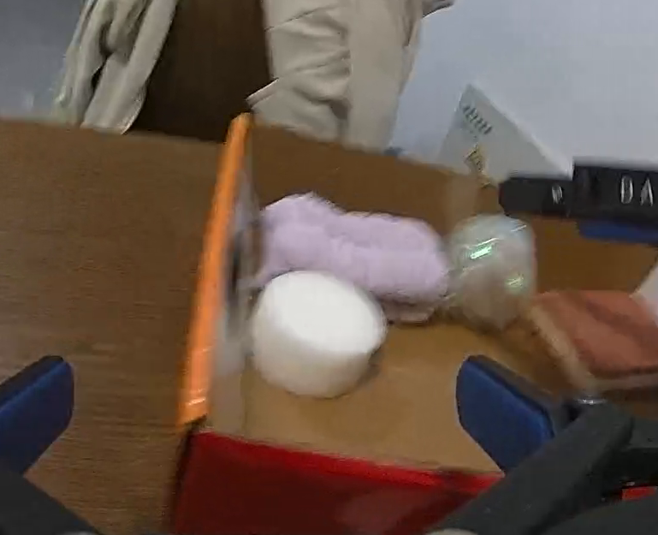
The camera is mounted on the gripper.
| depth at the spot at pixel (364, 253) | 33.3 centimetres |
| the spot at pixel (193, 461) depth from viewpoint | 18.0 centimetres |
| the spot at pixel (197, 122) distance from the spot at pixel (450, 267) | 69.2 centimetres |
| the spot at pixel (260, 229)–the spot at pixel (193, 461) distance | 17.2 centimetres |
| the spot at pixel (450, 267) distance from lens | 35.0 centimetres |
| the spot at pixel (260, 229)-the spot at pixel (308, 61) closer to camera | The spot at pixel (260, 229) |
